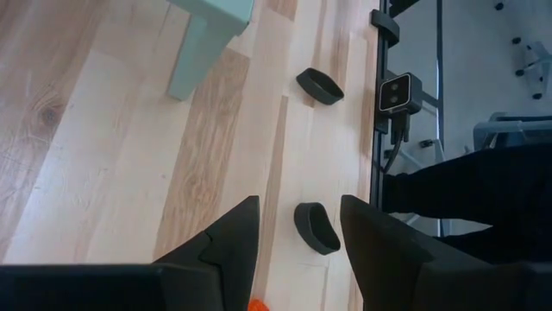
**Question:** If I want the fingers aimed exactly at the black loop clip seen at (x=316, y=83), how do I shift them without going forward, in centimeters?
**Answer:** 3.4 centimetres right / 2.6 centimetres up.

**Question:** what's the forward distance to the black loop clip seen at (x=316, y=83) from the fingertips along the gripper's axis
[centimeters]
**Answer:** 23.8 centimetres.

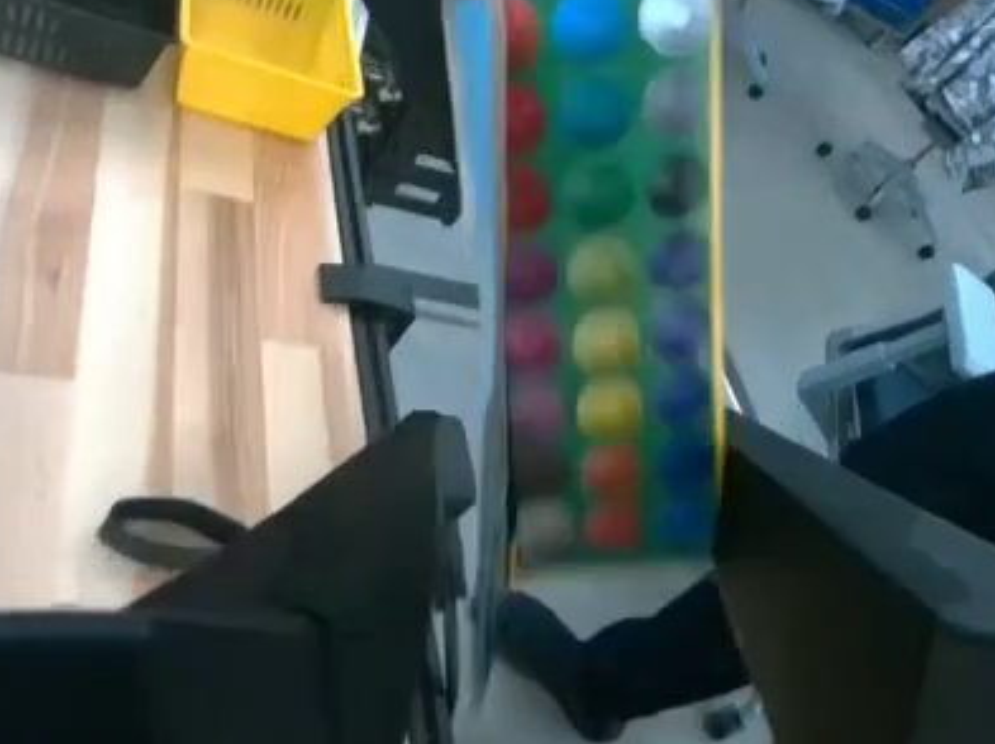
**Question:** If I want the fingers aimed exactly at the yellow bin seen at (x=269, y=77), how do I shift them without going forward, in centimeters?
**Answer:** 15.2 centimetres left / 1.4 centimetres up.

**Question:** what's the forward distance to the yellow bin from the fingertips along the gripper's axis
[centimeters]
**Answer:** 41.4 centimetres.

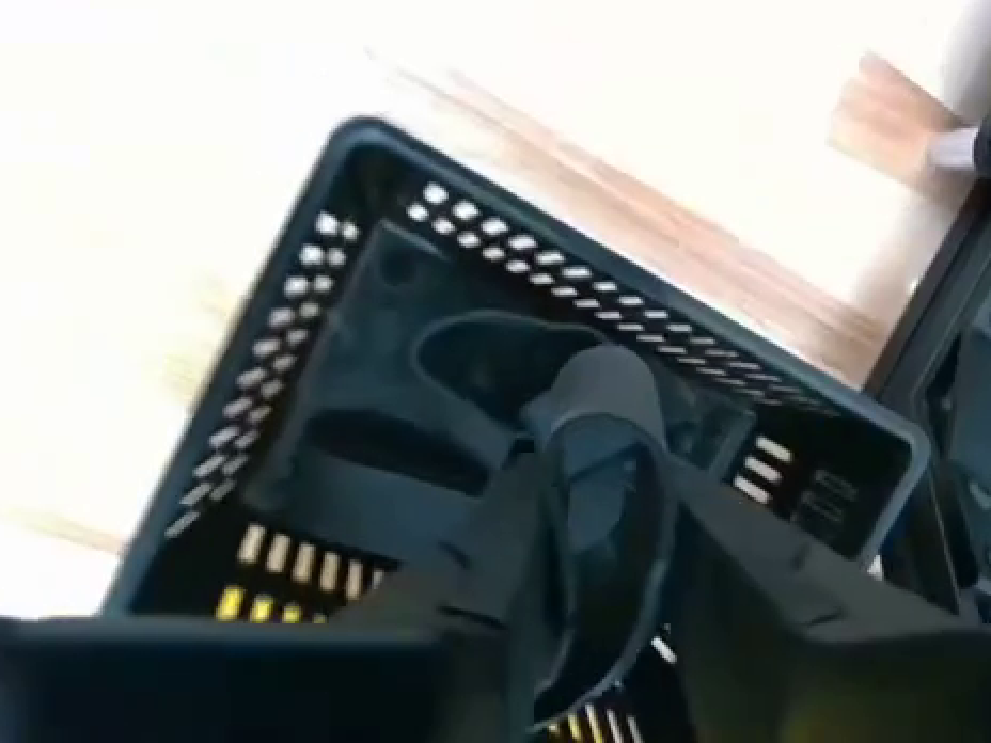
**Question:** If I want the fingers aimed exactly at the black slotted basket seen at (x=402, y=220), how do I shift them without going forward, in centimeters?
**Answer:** 4.4 centimetres left / 2.8 centimetres up.

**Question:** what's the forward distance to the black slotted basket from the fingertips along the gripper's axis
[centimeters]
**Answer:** 7.9 centimetres.

